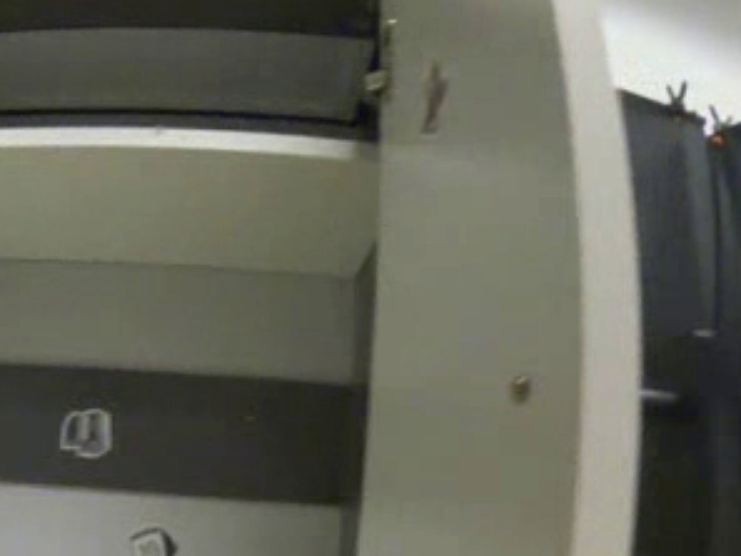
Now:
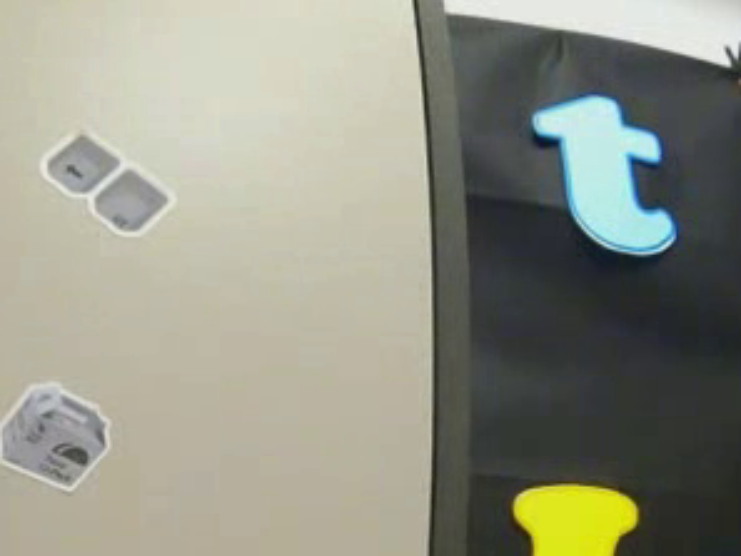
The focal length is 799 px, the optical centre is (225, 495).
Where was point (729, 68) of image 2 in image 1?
[668, 105]
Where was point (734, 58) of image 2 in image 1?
[674, 96]
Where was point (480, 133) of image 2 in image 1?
hidden
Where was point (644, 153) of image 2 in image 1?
hidden
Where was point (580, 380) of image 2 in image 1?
hidden
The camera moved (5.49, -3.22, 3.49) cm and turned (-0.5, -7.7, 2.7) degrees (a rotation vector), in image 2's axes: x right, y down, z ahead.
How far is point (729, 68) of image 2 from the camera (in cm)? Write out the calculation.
Same point in image 1: (668, 105)
Lens distortion: too large to triangulate
Depth: about 100.1 cm
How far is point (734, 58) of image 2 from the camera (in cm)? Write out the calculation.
Same point in image 1: (674, 96)
Lens distortion: too large to triangulate
Depth: about 101.4 cm
